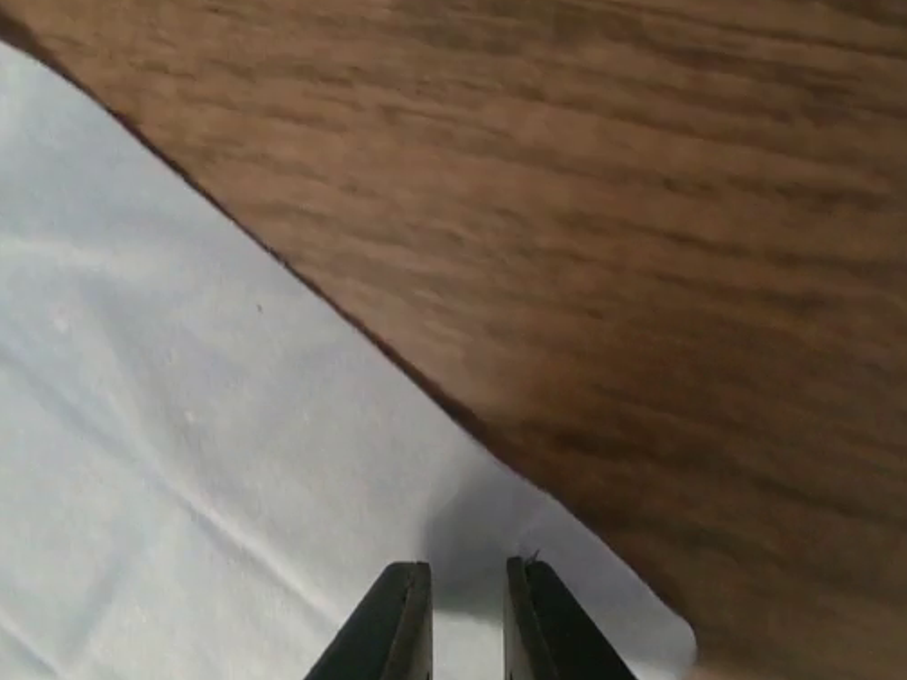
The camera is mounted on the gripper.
### What left-right and up-down translation of the end effector aligns it with the cloth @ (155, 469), leaving depth alone (millimetres)? No need to be exact. Just the number. Use signs: + is right and down.
-47, -9

